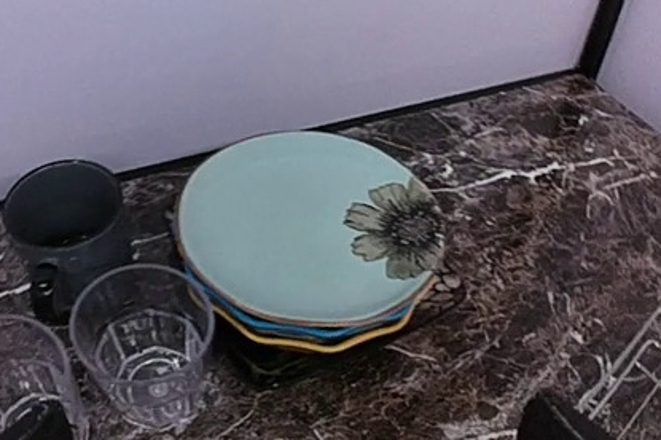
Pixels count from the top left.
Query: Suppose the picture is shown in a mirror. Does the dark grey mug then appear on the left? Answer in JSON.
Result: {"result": "no"}
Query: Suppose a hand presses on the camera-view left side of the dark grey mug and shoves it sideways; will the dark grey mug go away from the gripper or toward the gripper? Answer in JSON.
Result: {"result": "toward the gripper"}
